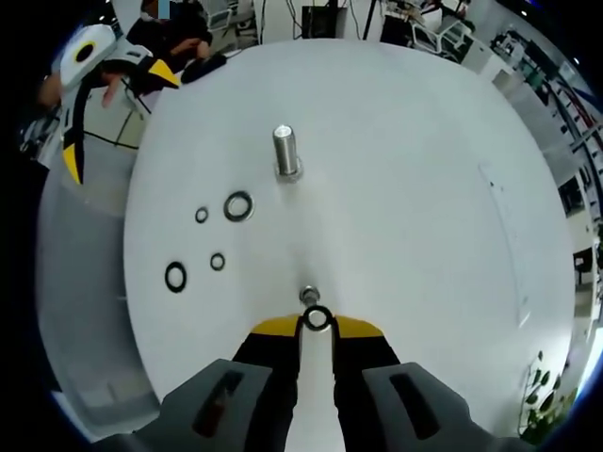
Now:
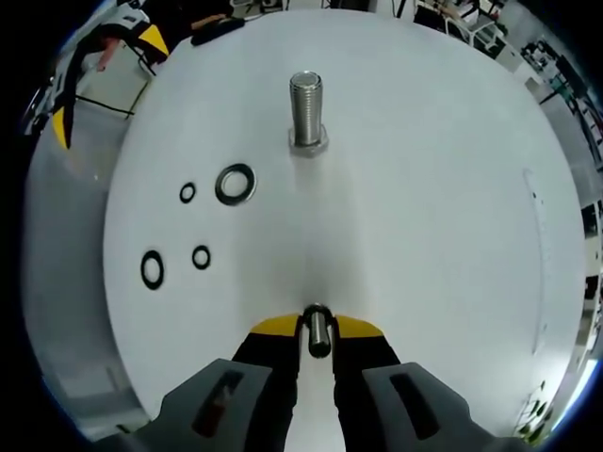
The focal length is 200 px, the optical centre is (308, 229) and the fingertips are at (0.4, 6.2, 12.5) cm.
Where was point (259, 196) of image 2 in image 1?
[257, 214]
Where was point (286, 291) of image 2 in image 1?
[286, 293]
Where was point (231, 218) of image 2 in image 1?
[238, 232]
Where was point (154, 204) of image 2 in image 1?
[173, 225]
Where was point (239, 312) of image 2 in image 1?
[247, 310]
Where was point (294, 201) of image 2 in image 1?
[283, 215]
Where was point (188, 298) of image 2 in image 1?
[208, 296]
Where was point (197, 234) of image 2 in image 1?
[212, 245]
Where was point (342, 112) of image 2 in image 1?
[318, 136]
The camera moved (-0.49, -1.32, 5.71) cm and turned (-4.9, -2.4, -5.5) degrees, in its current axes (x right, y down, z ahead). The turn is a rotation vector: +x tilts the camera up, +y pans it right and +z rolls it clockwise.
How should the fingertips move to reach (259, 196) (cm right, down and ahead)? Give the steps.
In image 1: (257, 214)
Lens distortion: small
Without the rotation = (257, 214) rotated by (4.9, 2.4, 5.5) degrees = (268, 192)
Shift in x = 268 - 259 = 9 px, too small to triangulate
Depth: about 14.9 cm
Right of the camera: about -3.8 cm
Down from the camera: about -2.6 cm
From the fingertips = (right, down, depth) - fingertips = (-3.8, -2.6, 14.9) - (0.4, 6.2, 12.5) = (-4.2, -8.8, 2.4) cm
Between the fingers? no
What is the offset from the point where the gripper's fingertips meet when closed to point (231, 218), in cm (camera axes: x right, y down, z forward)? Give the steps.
In image 1: (238, 232)
Lens distortion: small
Without the rotation = (238, 232) rotated by (4.9, 2.4, 5.5) degrees = (248, 209)
Shift in x = 248 - 231 = 17 px
Pixels from centre = 248 - 308 = -60 px
Depth = (focal length * move right - pixels from centre * move ahead) / shift = (200 * (-0.49) - (-60) * 5.71) / 17 = (-98 - (-342.6)) / 17 = 244.6 / 17 = 14.4 cm
Right of the camera: about -5.9 cm
Down from the camera: about -0.8 cm
From the fingertips = (right, down, depth) - fingertips = (-5.9, -0.8, 14.4) - (0.4, 6.2, 12.5) = (-6.3, -7.0, 1.9) cm
Between the fingers? no
